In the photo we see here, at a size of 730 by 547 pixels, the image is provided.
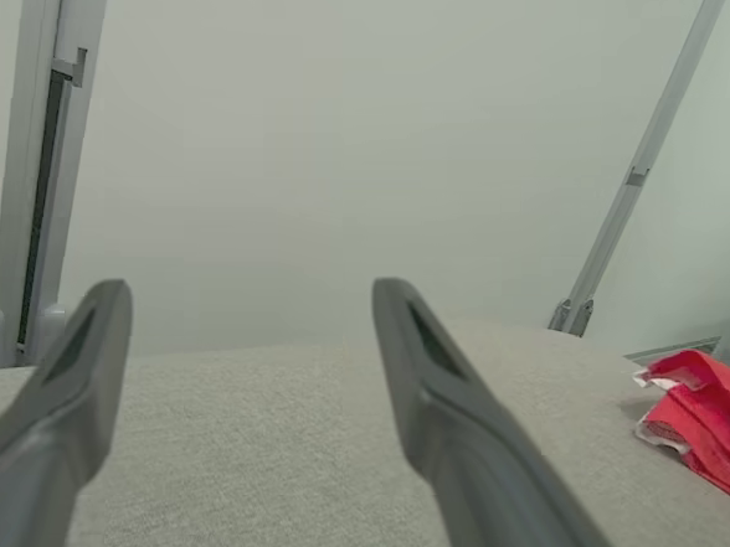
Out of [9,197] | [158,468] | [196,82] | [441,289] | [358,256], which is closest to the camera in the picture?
[158,468]

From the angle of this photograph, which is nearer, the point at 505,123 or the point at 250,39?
the point at 250,39

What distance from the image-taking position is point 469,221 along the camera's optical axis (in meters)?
0.95

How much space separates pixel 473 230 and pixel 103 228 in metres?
0.57

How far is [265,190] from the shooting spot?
0.69 meters

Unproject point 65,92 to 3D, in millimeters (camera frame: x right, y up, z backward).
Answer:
(-270, 165, -513)

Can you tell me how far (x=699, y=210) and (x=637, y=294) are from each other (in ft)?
0.73

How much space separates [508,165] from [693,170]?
55.8 cm

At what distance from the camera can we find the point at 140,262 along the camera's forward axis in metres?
0.63

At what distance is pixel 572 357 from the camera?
585 millimetres

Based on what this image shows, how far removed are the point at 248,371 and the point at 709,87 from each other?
1.15m

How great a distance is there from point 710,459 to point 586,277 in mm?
849

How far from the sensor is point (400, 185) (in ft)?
2.70

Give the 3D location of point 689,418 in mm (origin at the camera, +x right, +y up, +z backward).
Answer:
(207, -93, -428)

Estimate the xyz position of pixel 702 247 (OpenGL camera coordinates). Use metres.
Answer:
(0.747, 0.061, -1.485)

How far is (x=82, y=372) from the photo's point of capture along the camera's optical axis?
77 mm

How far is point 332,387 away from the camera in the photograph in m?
0.39

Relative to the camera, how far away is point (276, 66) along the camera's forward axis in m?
0.63

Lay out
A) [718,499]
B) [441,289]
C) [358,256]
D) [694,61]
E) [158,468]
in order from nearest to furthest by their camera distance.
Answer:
[158,468] < [718,499] < [358,256] < [441,289] < [694,61]

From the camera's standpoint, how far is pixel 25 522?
61mm

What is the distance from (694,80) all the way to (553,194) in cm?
36.7

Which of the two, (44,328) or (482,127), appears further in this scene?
(482,127)

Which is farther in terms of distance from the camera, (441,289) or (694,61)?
(694,61)
